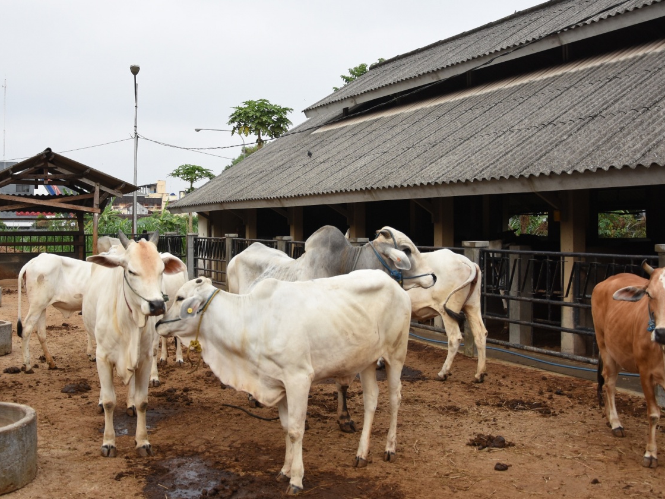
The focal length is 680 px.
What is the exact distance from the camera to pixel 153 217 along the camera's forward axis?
134 feet

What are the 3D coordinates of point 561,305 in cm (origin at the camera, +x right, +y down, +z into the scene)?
(251, 61, 776)

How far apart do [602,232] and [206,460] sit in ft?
88.9

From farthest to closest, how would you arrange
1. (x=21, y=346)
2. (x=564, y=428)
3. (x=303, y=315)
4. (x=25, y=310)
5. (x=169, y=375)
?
(x=25, y=310) > (x=21, y=346) > (x=169, y=375) > (x=564, y=428) > (x=303, y=315)

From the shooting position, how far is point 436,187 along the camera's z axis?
32.3ft

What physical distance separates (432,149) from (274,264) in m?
5.04

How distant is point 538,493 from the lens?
4.52 meters

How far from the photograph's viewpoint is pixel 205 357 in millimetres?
4733

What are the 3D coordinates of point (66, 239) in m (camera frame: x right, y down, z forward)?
(-9.73, -0.38, 24.43)

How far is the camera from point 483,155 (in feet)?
33.1

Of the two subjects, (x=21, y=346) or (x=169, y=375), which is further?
(x=21, y=346)

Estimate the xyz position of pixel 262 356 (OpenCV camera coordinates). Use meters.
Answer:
(-0.47, 0.71, 4.55)

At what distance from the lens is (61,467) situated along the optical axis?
4756 millimetres

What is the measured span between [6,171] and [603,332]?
46.9 ft

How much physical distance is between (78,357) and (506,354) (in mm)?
5533

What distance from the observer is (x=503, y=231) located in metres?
13.9

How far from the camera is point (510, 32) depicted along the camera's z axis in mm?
15331

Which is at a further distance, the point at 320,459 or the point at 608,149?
the point at 608,149

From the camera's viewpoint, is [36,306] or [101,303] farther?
[36,306]

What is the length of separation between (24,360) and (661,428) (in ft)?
22.2

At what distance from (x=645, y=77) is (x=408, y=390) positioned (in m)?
6.22

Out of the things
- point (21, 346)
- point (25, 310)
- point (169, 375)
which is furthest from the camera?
point (25, 310)

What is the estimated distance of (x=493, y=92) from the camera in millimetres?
13561
